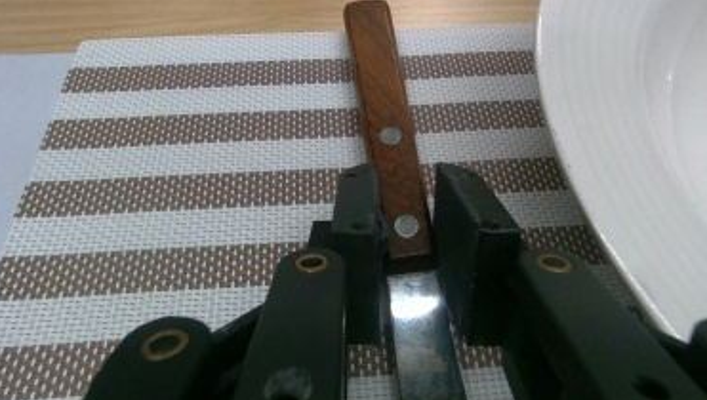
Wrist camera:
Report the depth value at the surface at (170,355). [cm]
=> 5.5
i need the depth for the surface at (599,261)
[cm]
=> 10.5
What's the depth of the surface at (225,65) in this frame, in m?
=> 0.142
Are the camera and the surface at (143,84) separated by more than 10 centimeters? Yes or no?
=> yes
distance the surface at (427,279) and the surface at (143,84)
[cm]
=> 11.2
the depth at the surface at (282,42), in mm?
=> 147
